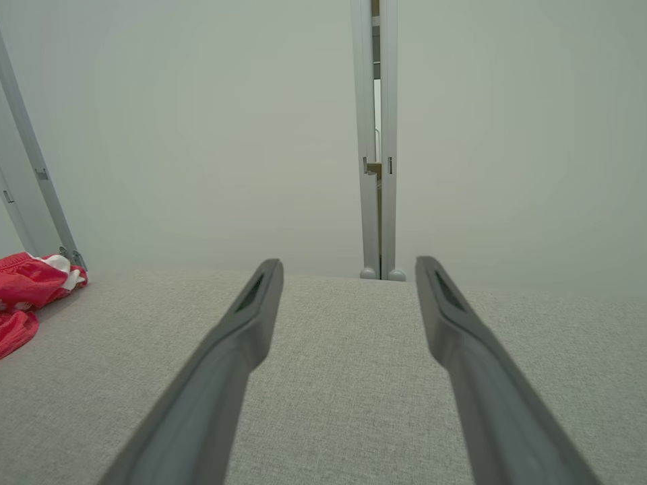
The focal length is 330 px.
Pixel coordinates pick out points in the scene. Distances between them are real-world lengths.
1. Between pixel (610, 322) and pixel (83, 415), how far is it?
Approximately 53.8 centimetres
2. Between pixel (172, 221) and pixel (639, 199), how far is it?
Approximately 105.7 centimetres
3. Between pixel (199, 237) and pixel (634, 372), how far is it?
Approximately 90.4 centimetres
4. What's the z-distance of pixel (172, 221) from the camera?
Approximately 94.0 centimetres
5. Relative to the camera, is pixel (639, 199) farther off than pixel (83, 415)? (Y/N)
Y
6. Assess if pixel (610, 322) is at a larger distance from the camera than pixel (209, 37). (Y/N)
N
